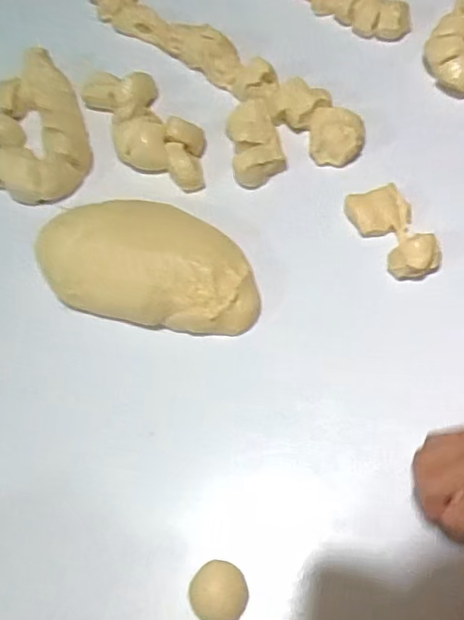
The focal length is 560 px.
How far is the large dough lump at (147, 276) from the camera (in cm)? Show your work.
Edge pixels: (34, 248), (257, 286)
Actual span: about 22.2 cm
Span in pixels = sqrt((257 - 34)^2 + (286 - 248)^2) = 226 px
Depth = focal length * actual span / span in pixels = 560 * 22.2 / 226 = 55.0 cm
